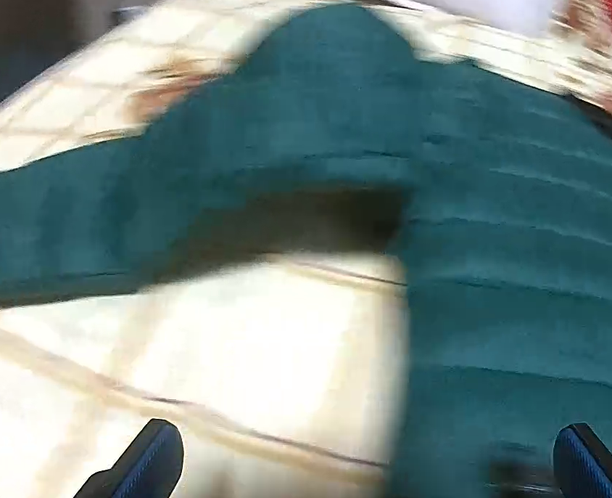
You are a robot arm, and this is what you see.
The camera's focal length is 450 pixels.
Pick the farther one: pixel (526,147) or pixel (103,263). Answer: It would be pixel (526,147).
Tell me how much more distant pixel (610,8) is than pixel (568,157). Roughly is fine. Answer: Depth difference is 50 cm.
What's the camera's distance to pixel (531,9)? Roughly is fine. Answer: Estimated at 64 cm.
